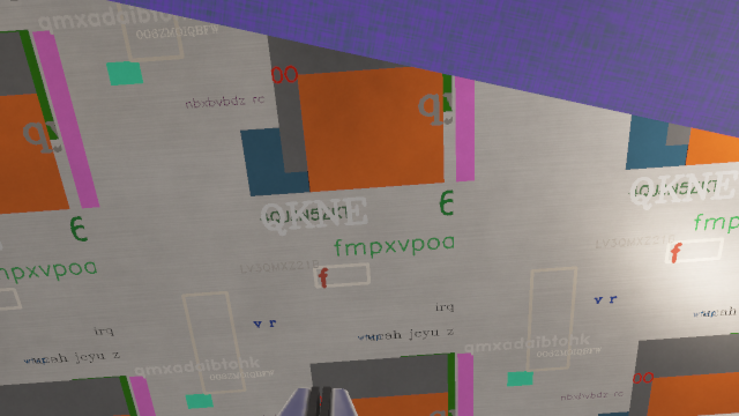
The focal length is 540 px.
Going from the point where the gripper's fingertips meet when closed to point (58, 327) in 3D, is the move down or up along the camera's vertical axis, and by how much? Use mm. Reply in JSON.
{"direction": "down", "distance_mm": 36}

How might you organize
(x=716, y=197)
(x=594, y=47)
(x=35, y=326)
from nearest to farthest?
(x=594, y=47) < (x=716, y=197) < (x=35, y=326)

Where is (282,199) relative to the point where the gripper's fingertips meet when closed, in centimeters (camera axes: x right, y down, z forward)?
(-4.3, -5.0, 20.7)

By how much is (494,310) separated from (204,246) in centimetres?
19.7

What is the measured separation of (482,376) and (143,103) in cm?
28.9

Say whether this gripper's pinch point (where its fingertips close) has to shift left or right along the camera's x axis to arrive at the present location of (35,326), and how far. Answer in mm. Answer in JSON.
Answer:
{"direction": "left", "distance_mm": 214}

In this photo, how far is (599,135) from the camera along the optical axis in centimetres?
32.5

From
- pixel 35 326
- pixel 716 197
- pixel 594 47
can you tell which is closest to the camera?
pixel 594 47

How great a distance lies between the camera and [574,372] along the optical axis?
38.8 centimetres

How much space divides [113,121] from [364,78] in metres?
0.15

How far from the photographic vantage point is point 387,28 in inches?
11.69

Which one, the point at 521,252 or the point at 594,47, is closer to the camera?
the point at 594,47

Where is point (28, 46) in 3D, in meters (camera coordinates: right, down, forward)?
(-0.189, -0.089, 0.299)

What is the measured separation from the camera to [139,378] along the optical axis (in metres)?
0.38

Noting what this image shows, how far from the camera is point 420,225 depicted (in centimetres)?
34.4

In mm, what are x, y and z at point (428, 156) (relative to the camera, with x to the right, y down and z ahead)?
(36, -31, 327)

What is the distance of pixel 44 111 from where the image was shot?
0.31 meters

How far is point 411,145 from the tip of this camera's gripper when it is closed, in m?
0.22

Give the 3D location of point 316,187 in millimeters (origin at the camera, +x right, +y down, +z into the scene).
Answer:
(-32, -12, 333)

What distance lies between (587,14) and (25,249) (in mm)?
366

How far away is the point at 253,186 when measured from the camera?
1.087 feet

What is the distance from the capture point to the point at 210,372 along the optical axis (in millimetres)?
381

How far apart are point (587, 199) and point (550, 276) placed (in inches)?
2.26

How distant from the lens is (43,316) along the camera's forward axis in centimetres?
36.1

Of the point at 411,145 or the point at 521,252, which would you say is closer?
the point at 411,145

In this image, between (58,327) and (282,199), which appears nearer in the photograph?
(282,199)

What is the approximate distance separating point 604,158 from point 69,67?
0.32 m
